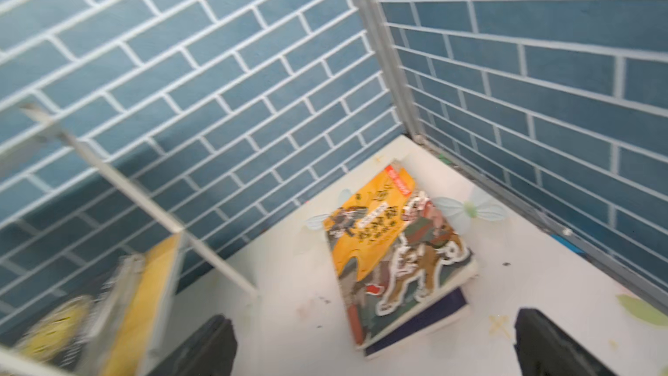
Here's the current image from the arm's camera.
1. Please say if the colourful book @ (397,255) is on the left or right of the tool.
right
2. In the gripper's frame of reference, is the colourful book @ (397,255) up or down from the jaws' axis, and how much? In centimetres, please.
20.7 centimetres down
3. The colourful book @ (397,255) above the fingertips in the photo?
yes
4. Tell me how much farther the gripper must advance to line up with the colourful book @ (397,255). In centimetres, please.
24.2 centimetres
